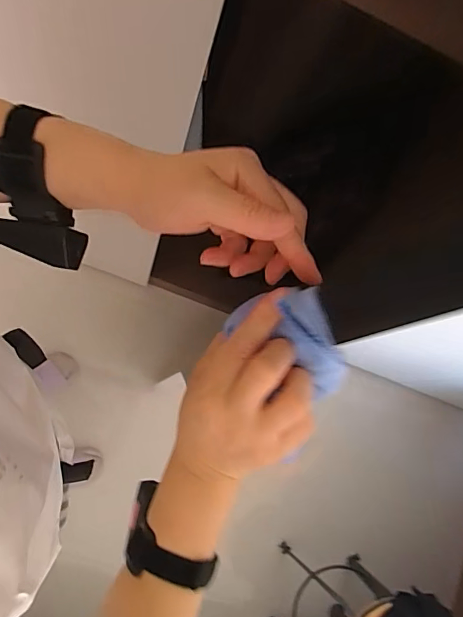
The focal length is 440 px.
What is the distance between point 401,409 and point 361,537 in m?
0.472

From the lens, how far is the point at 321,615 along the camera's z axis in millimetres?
1070

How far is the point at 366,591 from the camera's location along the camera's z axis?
39.98 inches

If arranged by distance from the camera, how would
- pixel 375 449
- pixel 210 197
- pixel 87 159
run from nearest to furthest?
pixel 210 197 → pixel 87 159 → pixel 375 449

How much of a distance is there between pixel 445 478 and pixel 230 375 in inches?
54.71

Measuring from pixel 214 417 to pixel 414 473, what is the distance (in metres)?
1.381

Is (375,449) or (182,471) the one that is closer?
(182,471)

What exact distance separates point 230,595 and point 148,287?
97.9 centimetres

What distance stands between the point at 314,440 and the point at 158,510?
1387mm

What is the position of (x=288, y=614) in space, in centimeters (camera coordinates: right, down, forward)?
(16.2, 88.1, 111.3)

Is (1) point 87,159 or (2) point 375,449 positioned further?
(2) point 375,449

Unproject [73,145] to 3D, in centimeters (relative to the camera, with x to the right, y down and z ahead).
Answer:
(-10.3, -9.7, 29.4)

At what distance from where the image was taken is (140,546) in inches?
11.75

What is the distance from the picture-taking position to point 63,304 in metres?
1.217

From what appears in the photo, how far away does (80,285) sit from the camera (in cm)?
122.1

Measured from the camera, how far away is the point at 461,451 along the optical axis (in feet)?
4.597

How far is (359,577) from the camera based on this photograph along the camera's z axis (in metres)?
1.052

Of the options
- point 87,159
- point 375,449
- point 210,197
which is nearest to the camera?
point 210,197

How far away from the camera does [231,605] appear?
1.191 meters

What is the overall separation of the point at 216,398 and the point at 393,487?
137.3 centimetres

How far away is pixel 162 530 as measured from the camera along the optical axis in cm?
29.8

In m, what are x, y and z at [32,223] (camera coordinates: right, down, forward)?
(-0.147, -0.055, 0.321)
